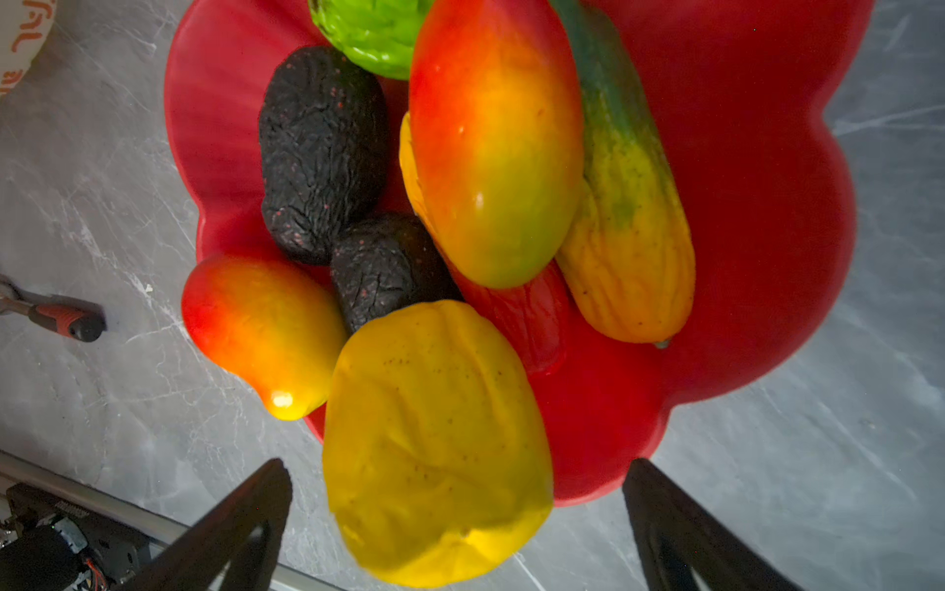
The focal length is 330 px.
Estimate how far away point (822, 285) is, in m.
0.094
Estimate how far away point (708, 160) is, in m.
0.117
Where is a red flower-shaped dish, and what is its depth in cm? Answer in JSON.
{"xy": [740, 64], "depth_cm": 10.6}
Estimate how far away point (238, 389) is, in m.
0.241
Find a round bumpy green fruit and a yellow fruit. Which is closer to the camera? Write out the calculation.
Round bumpy green fruit: at (372, 29), depth ≈ 10.6 cm
Yellow fruit: at (438, 456), depth ≈ 7.8 cm
Depths: 7.8 < 10.6
Closer: yellow fruit
